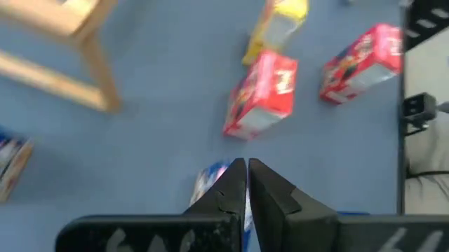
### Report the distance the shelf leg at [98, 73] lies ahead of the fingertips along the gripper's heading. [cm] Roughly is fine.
roughly 12cm

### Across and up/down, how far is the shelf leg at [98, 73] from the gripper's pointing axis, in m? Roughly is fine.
left 0.13m; up 0.03m

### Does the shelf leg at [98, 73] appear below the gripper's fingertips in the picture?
no

